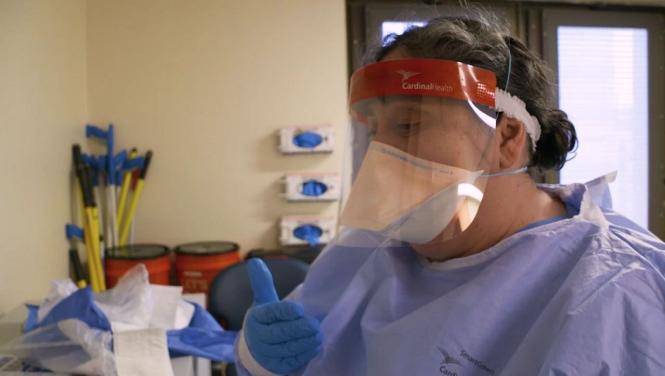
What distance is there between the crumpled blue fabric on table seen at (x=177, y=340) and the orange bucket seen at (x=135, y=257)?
104 cm.

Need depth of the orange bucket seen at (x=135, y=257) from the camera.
289 cm.

